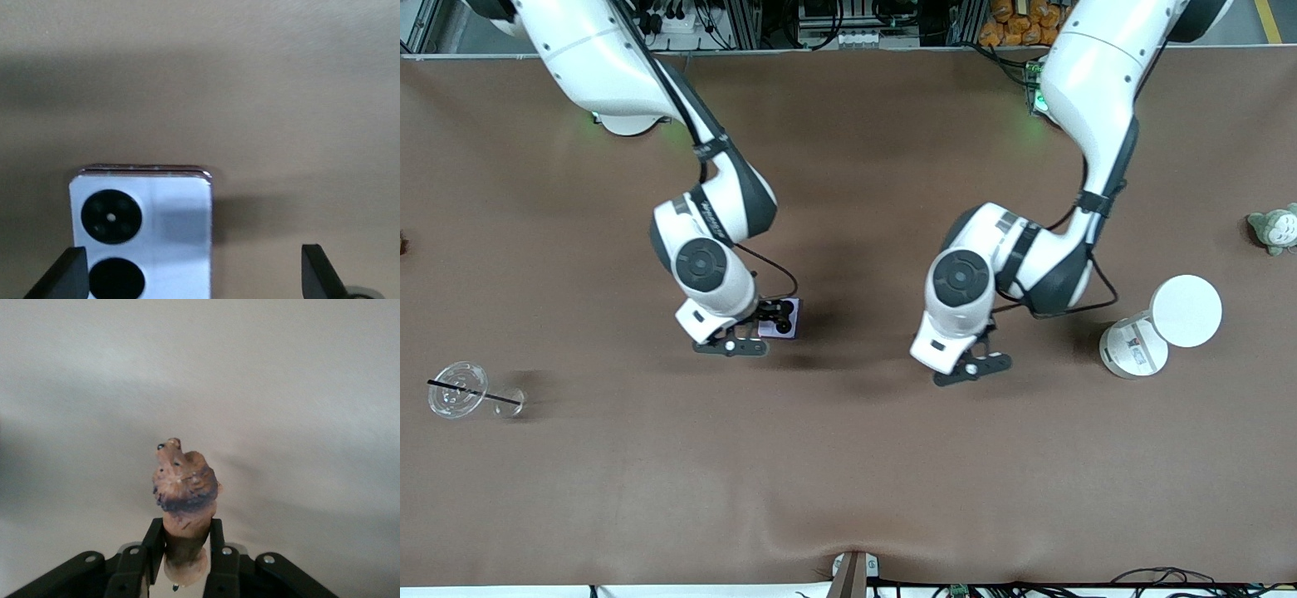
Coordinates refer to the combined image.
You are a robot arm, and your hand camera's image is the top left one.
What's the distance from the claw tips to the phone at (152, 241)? Estimated at 33 mm.
